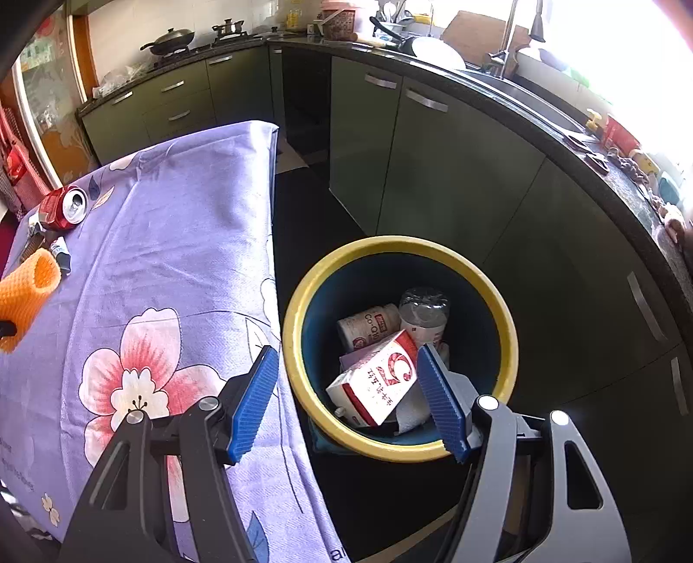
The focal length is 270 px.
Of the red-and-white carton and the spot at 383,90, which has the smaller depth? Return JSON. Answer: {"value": "red-and-white carton"}
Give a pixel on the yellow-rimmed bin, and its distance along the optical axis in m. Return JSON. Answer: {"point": [299, 312], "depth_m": 0.238}
